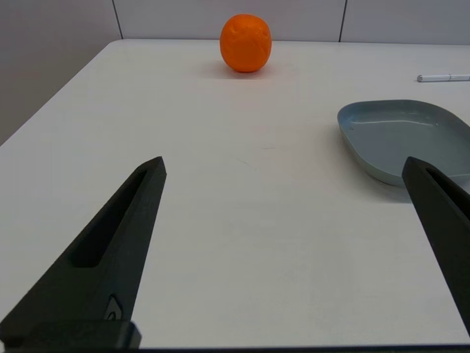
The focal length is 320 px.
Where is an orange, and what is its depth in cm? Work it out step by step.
Position in the image: (246, 33)
Edge pixels: (219, 43), (271, 43)
Size in pixels = 271 - 219 = 52 px
Physical size ~ 7.2 cm
Depth = focal length * physical size / size in pixels = 320 * 7.2 / 52 = 44.3 cm
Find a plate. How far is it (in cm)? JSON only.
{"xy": [398, 129], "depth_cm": 34.4}
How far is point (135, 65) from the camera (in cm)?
48.2
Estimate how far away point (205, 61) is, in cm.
50.1
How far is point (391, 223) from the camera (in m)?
0.250
